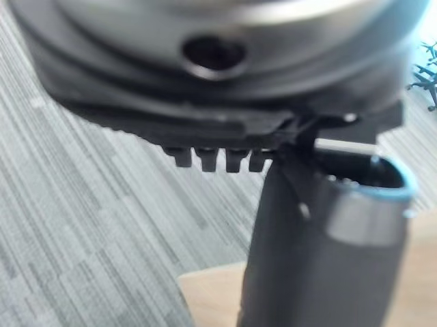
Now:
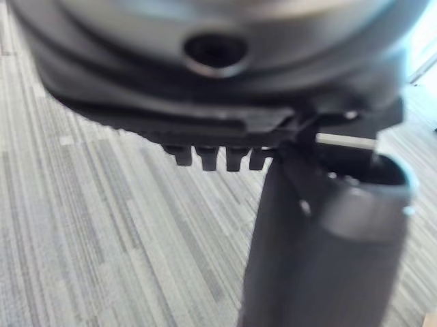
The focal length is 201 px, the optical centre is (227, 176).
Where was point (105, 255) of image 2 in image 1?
[101, 203]
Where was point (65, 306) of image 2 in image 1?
[75, 245]
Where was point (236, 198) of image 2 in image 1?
hidden
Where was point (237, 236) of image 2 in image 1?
[216, 180]
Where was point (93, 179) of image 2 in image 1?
[74, 138]
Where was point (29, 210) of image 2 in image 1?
[21, 171]
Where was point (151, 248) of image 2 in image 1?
[141, 195]
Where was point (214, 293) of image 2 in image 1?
[200, 225]
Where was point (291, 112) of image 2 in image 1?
on the gripper
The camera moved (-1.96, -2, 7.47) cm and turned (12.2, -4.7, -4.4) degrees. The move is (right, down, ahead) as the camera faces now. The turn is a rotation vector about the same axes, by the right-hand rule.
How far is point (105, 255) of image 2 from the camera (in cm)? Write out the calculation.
Match in image 1: (101, 203)
Lens distortion: small
Corrected for the turn = (101, 203) rotated by (-12.2, 4.7, 4.4) degrees = (114, 237)
Disparity in y = 237 − 255 = -18 px
Pixels from centre = 237 − 176 = 61 px
Depth = (focal length × move down − pixels from centre × move ahead) ÷ disparity = (201 × (-2) − 61 × 7.47) ÷ (-18) = (-402 − 455.67) ÷ (-18) = -857.67 ÷ (-18) = 47.6 cm
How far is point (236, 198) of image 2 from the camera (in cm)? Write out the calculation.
Match in image 1: hidden, so can't triangulate
Estimated depth ≈ 71.6 cm
